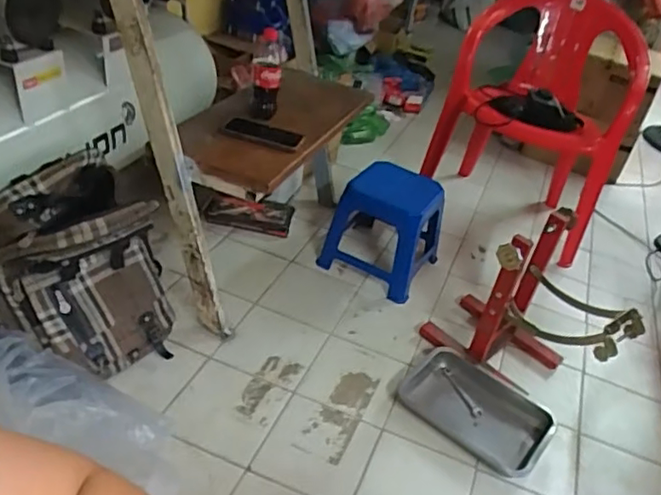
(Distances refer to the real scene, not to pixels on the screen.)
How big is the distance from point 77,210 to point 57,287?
16.4 centimetres

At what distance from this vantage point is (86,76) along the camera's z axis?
1.22 m

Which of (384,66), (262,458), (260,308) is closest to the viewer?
(262,458)

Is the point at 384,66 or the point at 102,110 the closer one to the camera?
the point at 102,110

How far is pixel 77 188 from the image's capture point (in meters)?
1.08

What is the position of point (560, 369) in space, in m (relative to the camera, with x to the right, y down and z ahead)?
(0.546, 0.290, 1.388)

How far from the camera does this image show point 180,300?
53.97 inches

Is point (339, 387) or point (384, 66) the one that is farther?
point (384, 66)

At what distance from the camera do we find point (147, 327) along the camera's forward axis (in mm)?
1209

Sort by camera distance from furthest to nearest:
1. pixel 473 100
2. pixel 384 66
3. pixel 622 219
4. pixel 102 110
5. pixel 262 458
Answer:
pixel 384 66, pixel 622 219, pixel 473 100, pixel 102 110, pixel 262 458

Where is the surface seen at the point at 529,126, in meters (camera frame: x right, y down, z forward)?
(0.520, -0.317, 1.524)

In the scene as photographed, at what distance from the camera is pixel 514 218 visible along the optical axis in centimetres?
192.3

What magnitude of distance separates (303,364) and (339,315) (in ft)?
0.57

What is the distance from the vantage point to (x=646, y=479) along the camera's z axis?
117.4 cm

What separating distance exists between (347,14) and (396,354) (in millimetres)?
1386

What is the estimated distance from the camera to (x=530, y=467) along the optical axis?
3.768ft

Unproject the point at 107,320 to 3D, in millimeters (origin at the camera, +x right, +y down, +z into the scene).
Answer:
(-408, 134, 1158)

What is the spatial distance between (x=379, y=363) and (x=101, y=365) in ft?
1.84

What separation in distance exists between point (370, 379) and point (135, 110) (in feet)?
2.48

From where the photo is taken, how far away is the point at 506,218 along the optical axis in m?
1.90

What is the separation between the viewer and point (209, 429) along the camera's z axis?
45.11 inches

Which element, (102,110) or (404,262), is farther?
(404,262)

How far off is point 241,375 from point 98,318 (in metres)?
0.30
